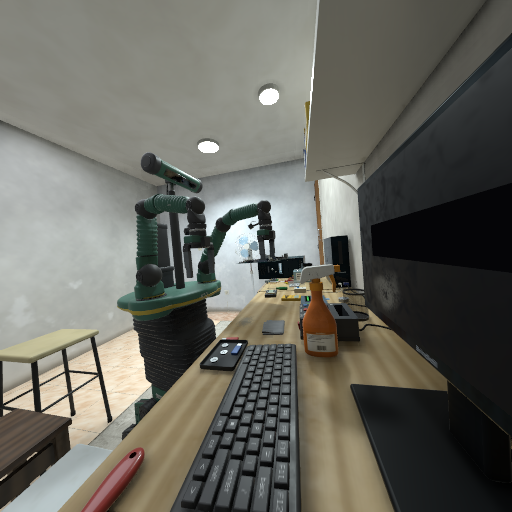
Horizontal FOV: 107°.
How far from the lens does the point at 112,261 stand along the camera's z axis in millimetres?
2639

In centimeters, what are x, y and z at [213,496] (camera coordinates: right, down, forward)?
(-4.5, 25.2, 19.6)

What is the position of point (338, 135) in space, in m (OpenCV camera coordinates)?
(0.255, -0.373, 0.577)

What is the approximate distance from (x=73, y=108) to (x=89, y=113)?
0.350 feet

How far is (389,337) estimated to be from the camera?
52.4cm

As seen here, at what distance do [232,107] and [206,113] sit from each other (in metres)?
0.269

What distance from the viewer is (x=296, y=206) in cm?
301.3

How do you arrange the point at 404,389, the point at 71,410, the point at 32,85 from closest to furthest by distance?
the point at 404,389, the point at 71,410, the point at 32,85

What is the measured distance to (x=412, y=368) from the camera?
39.2 centimetres

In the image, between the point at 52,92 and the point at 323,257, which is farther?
the point at 323,257

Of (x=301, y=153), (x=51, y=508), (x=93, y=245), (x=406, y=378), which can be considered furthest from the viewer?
(x=301, y=153)

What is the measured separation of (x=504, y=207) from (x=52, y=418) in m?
1.346

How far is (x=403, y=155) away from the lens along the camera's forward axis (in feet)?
0.790

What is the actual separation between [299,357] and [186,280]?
3398 mm

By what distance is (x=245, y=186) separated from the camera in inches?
125.61

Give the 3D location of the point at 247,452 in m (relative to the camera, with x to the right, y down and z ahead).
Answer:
(-0.011, 0.249, 0.237)

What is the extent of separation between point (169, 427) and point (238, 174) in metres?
3.361

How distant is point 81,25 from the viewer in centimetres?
109.0

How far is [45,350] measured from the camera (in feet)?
3.187

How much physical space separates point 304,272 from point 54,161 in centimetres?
307.4

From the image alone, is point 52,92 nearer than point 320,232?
Yes

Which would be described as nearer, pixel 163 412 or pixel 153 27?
pixel 163 412

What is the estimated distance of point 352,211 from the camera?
1.013 m
